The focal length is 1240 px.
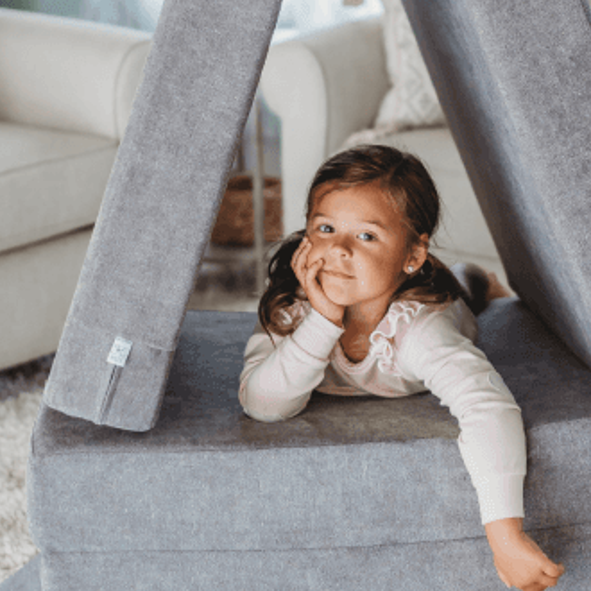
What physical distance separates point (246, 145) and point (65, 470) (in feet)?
7.61

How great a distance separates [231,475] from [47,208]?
4.57 feet

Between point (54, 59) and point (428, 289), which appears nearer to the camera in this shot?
point (428, 289)

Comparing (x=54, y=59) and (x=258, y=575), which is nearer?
(x=258, y=575)

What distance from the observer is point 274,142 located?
389 cm

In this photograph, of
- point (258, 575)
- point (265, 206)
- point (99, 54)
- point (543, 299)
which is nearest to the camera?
point (258, 575)

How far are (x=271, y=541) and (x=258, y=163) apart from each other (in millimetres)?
1827

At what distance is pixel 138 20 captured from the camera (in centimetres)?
394

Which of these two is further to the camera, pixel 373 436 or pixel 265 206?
pixel 265 206

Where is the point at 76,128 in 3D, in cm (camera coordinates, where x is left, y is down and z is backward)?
(47, -36, -276)

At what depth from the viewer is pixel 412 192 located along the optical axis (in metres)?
1.36

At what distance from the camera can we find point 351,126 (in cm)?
272

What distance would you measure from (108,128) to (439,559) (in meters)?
1.67

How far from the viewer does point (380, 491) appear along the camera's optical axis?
1.22 m

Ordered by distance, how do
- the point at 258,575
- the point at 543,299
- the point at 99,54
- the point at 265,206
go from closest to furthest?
the point at 258,575, the point at 543,299, the point at 99,54, the point at 265,206

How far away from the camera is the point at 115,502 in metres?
1.23

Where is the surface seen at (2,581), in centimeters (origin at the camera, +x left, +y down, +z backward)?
(41, 40, -172)

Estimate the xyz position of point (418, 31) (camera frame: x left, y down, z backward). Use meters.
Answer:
(-0.16, -0.34, -1.65)

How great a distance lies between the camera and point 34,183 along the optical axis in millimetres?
2476

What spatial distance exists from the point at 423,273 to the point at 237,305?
1.59m

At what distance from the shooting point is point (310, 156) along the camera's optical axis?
8.86 ft

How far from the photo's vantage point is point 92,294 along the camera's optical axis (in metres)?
1.21

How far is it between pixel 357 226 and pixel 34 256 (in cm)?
134
